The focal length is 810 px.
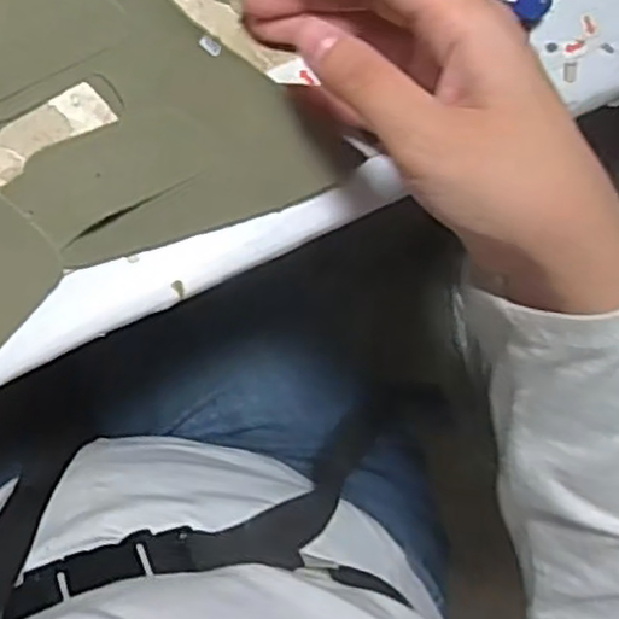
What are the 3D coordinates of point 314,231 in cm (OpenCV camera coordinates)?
(0.1, -3.0, 30.9)

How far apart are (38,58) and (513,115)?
0.161m

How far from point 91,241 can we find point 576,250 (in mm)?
155

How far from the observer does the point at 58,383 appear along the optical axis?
47.6cm

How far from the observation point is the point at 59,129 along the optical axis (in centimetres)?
28.1

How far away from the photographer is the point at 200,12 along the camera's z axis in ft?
0.959

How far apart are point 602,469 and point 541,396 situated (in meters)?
0.030

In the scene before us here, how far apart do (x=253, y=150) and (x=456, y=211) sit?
0.264ft

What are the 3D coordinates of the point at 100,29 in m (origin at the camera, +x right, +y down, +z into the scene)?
(-0.076, -0.102, 0.278)

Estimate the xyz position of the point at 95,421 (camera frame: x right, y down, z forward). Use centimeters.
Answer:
(-12.7, 6.5, 47.7)

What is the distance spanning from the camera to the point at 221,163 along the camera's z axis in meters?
0.289

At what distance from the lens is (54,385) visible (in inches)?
18.74

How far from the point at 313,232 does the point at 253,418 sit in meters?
0.197

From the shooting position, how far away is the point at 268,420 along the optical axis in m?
0.482

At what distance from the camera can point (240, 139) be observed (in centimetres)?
29.0

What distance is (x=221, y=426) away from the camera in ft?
1.571

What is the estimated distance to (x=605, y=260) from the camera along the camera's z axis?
0.831 ft
